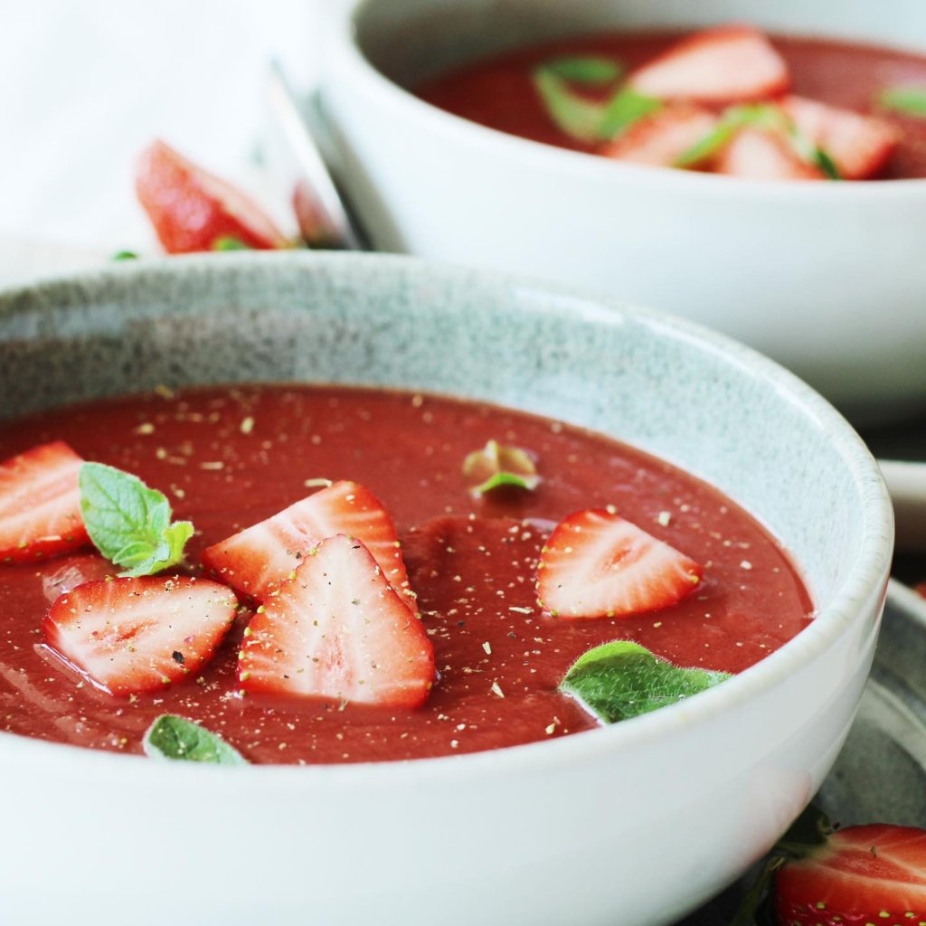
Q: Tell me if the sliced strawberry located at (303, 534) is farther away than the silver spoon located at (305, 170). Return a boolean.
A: false
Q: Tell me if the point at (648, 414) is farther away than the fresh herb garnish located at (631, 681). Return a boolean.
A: true
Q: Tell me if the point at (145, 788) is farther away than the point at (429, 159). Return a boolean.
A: false
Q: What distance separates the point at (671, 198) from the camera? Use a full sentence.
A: The point at (671, 198) lies at roughly 41.8 centimeters from the camera.
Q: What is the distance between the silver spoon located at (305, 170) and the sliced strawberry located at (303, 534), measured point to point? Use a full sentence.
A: Going straight from the silver spoon located at (305, 170) to the sliced strawberry located at (303, 534) covers 13.2 centimeters.
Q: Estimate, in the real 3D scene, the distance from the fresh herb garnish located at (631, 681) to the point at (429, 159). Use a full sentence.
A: The distance of the fresh herb garnish located at (631, 681) from the point at (429, 159) is about 14.5 centimeters.
